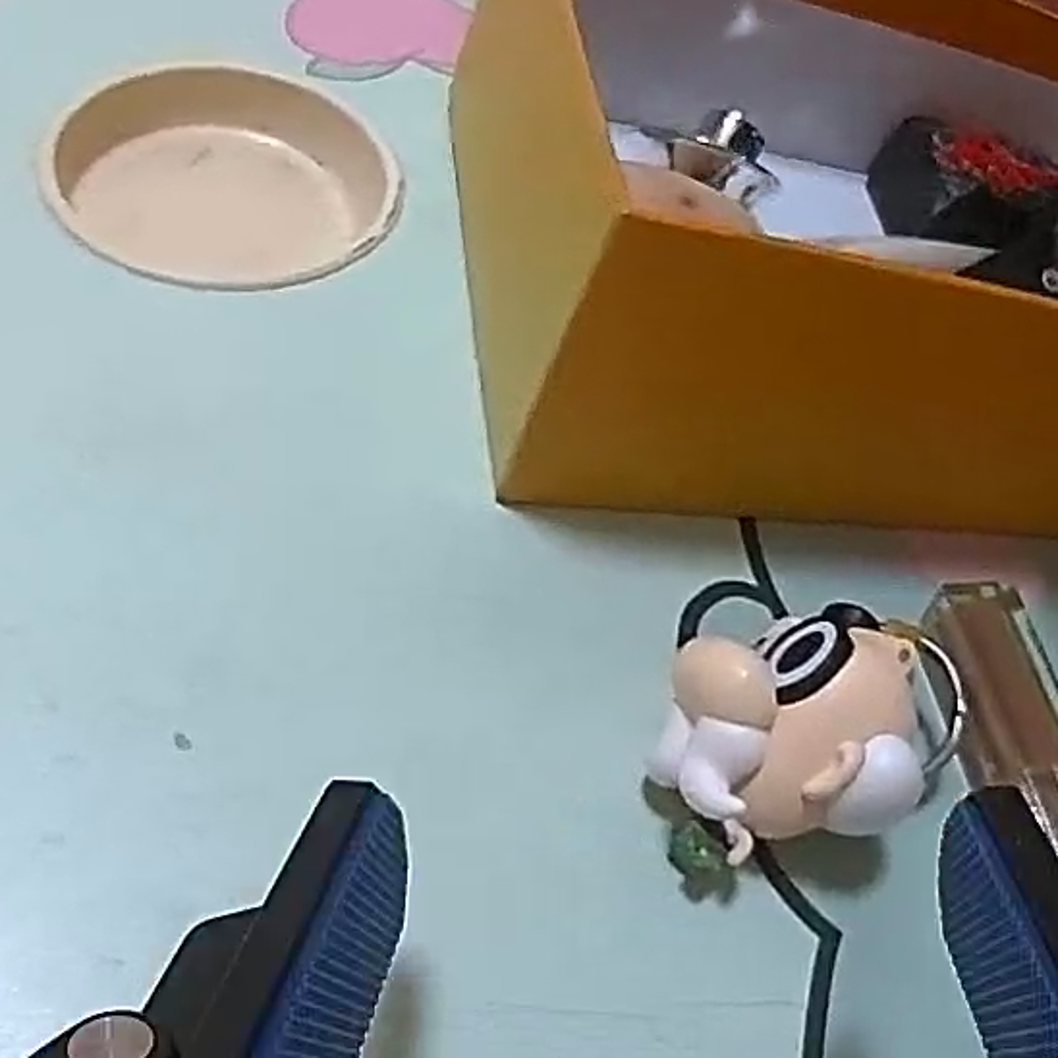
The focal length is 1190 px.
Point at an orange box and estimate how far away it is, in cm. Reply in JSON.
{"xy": [655, 361], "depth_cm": 18.5}
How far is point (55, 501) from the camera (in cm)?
17.2
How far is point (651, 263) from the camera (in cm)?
16.8
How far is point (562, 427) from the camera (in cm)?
19.5
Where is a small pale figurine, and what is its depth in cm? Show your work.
Position in the image: (784, 736)
Edges: (650, 764), (917, 705)
Span in the image = sqrt((917 - 650)^2 + (764 - 705)^2) = 273 px
Real span ≈ 4.0 cm
Depth = focal length * real span / span in the image = 1190 * 4.0 / 273 = 17.4 cm
